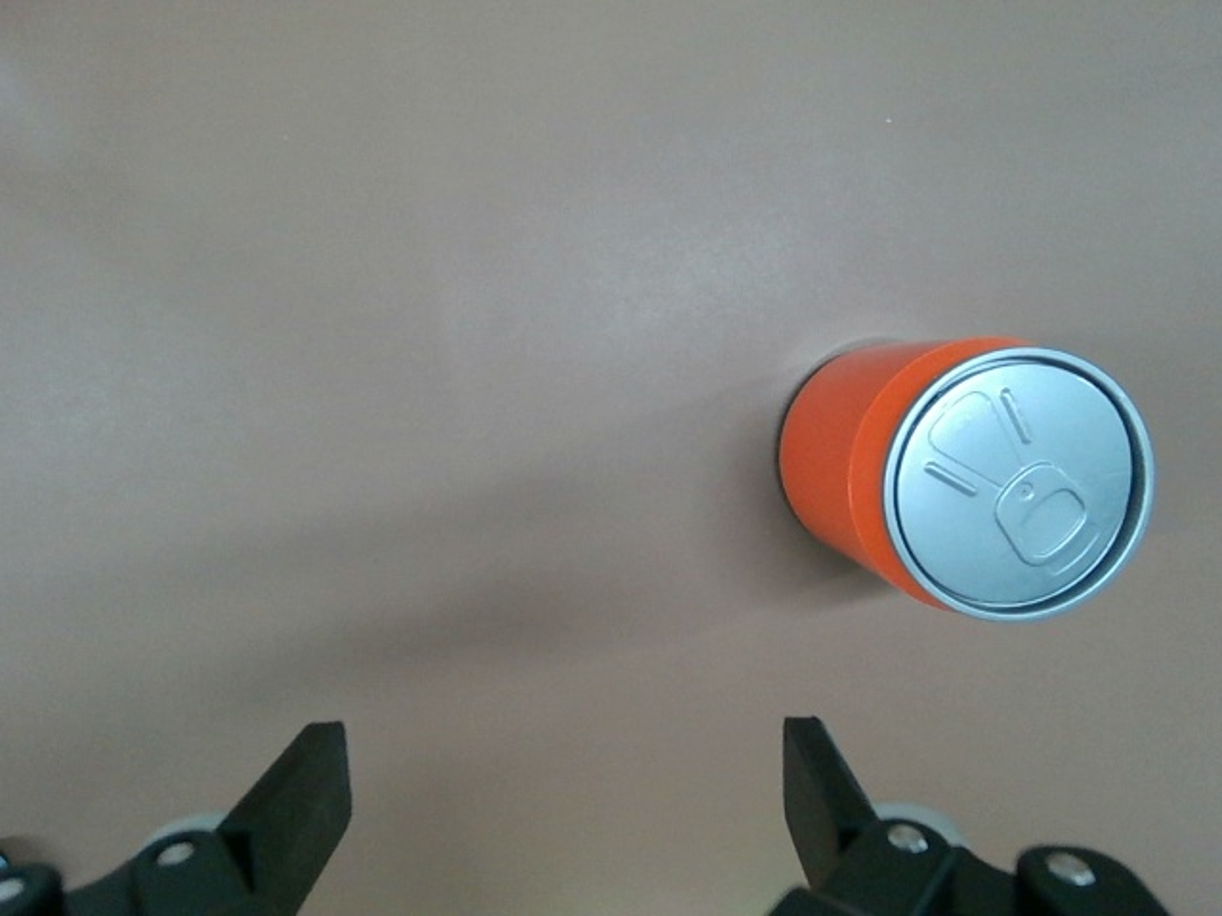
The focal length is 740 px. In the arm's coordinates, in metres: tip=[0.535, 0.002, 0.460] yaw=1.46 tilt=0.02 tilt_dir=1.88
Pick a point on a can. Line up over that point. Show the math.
Can: at (978, 468)
Where the gripper would land: (586, 472)
Gap right in the picture: about 0.235 m
Gap up in the picture: about 0.022 m
Picture right, in the arm's axes = (cos(yaw), sin(yaw)) = (cos(1.46), sin(1.46)) = (0.111, 0.994)
Picture up, in the arm's axes = (-sin(yaw), cos(yaw)) = (-0.994, 0.111)
Move = gap right * picture right + gap up * picture up = 0.235 * (0.111, 0.994) + 0.022 * (-0.994, 0.111) = (0.004, 0.236) m
Goal = tip + move = (0.535, 0.002) + (0.004, 0.236) = (0.539, 0.238) m
Length of the move = sqrt(0.004^2 + 0.236^2) = 0.236 m
Lined up to begin with (within 0.02 m)? 0.236 >= 0.02, so no
